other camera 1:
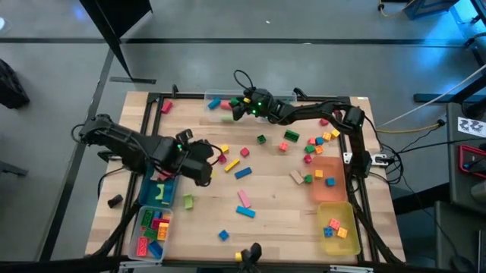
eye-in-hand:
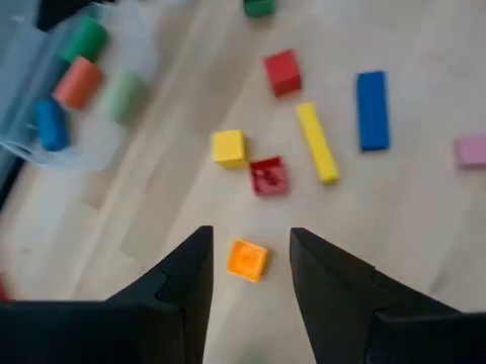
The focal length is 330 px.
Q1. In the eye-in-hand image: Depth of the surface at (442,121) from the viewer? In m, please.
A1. 0.303 metres

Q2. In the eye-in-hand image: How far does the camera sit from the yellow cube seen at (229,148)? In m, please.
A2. 0.315 metres

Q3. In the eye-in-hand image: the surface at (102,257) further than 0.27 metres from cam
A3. Yes

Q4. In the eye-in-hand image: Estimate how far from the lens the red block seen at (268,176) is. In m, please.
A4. 0.311 metres

